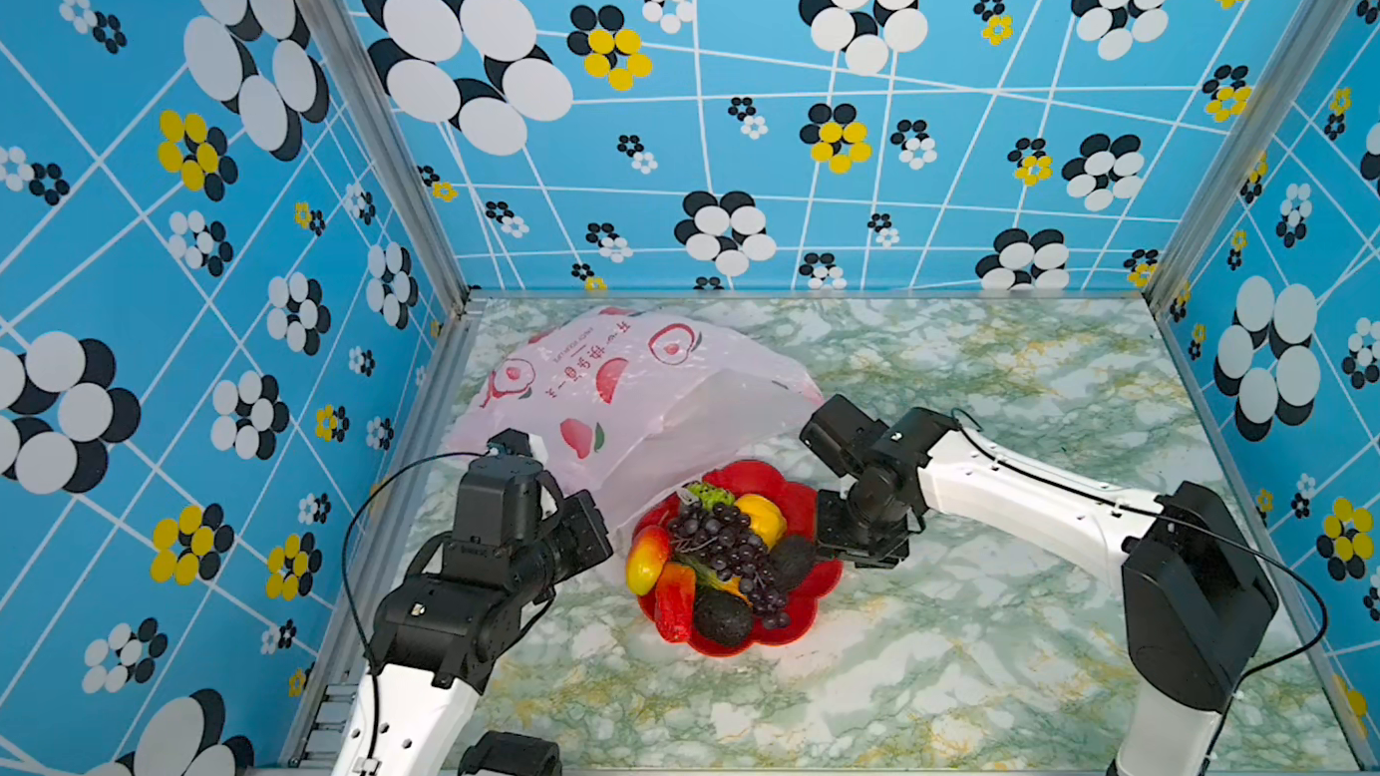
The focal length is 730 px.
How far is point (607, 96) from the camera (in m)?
1.00
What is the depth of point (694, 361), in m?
0.94
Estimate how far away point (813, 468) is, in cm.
102.0
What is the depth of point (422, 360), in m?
1.18
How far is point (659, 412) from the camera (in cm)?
89.7
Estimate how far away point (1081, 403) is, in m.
1.09
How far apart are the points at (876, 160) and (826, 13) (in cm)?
23.6
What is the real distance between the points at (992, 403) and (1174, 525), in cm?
58.1
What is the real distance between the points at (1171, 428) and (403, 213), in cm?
117.2
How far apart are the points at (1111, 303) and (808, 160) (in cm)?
56.8
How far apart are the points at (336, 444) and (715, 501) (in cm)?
49.8
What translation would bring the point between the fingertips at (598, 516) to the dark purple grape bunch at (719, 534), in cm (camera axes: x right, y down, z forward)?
12.2, 3.8, 8.1
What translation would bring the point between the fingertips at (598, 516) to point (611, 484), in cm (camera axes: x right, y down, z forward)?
-0.8, -1.6, 10.4
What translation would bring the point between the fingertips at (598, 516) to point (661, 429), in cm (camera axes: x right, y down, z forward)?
4.9, -7.9, 12.6
